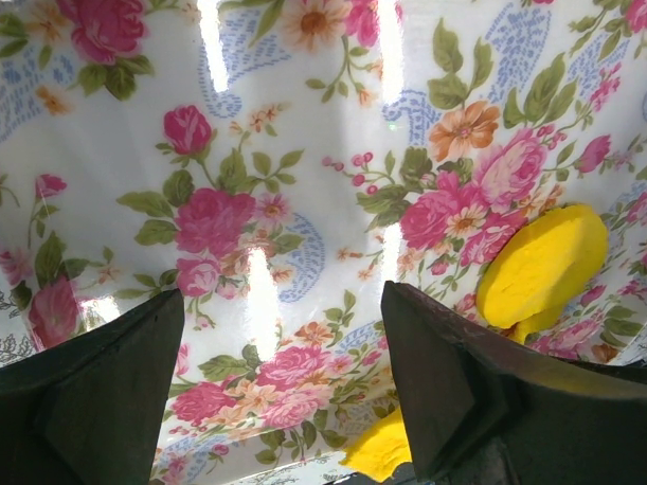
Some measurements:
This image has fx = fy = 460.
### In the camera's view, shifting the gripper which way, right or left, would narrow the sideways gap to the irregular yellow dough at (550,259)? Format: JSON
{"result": "right"}

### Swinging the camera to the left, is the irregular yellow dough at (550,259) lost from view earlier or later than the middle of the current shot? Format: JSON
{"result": "earlier"}

